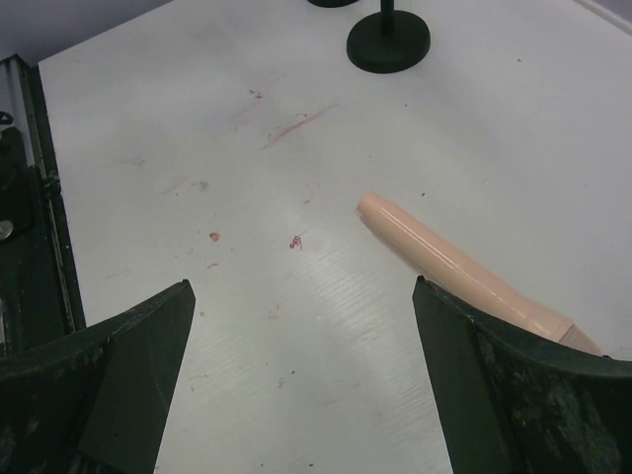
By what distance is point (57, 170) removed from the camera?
530 millimetres

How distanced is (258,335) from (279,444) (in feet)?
0.31

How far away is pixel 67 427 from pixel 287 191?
1.222 ft

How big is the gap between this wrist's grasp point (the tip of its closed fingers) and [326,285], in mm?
230

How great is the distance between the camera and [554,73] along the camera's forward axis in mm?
451

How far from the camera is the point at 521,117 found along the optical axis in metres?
0.43

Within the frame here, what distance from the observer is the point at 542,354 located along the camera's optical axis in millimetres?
77

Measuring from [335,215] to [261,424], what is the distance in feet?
0.69

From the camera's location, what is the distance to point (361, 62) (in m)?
0.50

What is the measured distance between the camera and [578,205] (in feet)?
1.22

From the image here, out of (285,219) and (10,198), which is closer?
(285,219)

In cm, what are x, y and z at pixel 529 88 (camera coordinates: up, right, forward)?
(17.6, 24.6, 44.7)

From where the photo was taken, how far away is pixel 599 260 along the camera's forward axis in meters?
0.34

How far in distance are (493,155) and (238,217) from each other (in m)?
0.28

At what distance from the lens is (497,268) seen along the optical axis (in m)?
0.36

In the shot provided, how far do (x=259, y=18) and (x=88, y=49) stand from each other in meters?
0.29

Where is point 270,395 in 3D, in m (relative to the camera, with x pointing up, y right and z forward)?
(-0.137, -0.043, 0.339)

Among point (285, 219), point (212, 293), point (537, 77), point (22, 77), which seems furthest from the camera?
point (22, 77)

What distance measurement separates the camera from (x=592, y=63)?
1.472ft

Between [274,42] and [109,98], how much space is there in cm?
25.6

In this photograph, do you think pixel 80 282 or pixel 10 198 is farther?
pixel 10 198

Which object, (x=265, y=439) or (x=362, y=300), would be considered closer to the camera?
(x=265, y=439)

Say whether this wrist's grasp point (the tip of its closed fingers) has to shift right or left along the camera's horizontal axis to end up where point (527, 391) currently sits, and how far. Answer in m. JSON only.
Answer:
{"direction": "right", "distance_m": 0.044}

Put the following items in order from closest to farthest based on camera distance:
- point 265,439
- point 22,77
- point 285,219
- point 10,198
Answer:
point 265,439
point 285,219
point 10,198
point 22,77

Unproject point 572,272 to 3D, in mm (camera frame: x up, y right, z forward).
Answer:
(-29, 228, 344)

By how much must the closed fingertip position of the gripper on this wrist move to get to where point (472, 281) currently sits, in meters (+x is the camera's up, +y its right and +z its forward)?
(-0.016, 0.135, 0.174)

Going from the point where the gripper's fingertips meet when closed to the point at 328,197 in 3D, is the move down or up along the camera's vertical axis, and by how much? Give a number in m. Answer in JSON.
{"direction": "up", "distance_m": 0.066}
